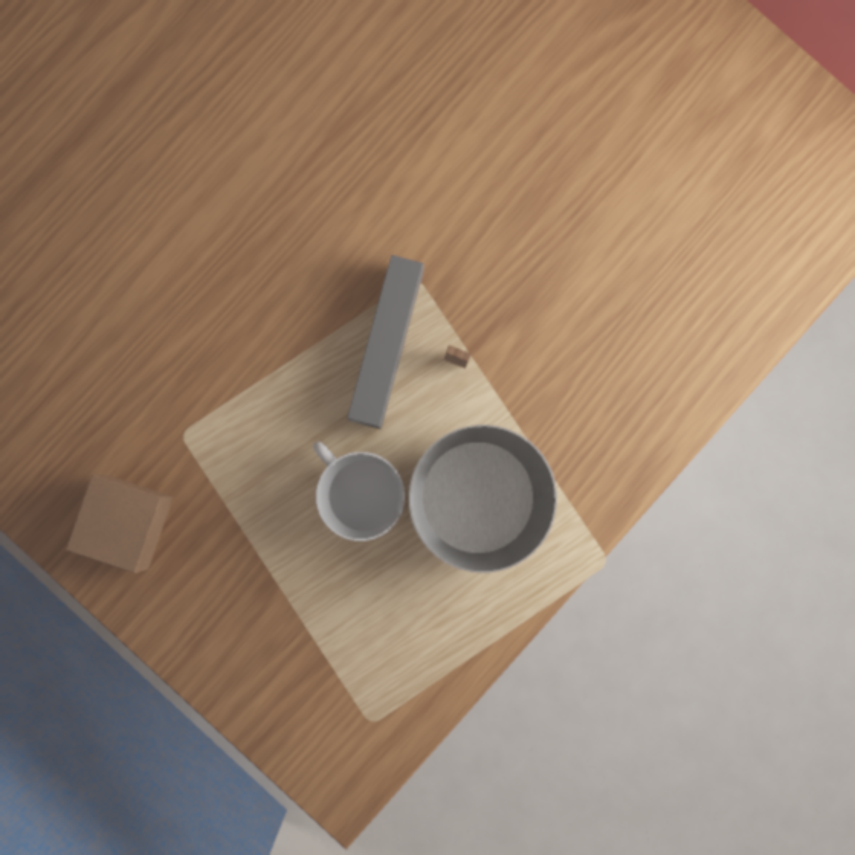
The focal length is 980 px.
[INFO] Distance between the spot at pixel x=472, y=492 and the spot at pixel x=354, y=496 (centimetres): 12.2
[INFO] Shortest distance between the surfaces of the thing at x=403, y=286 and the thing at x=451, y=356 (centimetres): 4.4
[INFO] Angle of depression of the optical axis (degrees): 87
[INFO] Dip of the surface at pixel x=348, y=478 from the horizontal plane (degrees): 0
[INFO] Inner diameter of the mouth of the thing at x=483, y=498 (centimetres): 13.9
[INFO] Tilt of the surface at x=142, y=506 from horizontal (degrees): 0
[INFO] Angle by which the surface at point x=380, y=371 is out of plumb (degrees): 90
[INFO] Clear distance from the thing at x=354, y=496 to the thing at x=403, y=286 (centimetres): 2.9
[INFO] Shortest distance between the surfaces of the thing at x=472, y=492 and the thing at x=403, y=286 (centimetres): 5.4
